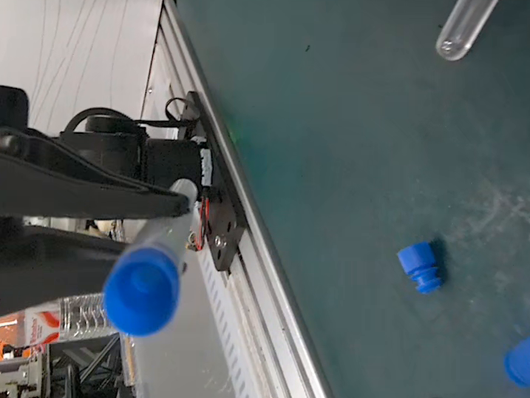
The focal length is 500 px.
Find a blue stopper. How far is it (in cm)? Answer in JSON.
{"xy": [143, 282], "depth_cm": 9.9}
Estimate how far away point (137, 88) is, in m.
0.78
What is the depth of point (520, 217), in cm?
20.1
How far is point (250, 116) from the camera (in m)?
0.44
